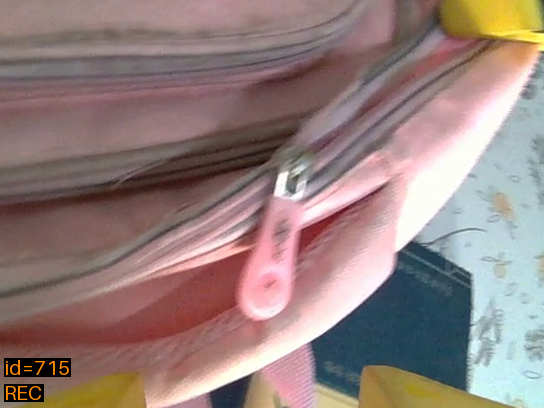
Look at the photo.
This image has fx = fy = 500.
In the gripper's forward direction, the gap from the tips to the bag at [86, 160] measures 6.2 cm.
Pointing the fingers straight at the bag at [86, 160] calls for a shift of 4.6 cm left and 2.4 cm up.
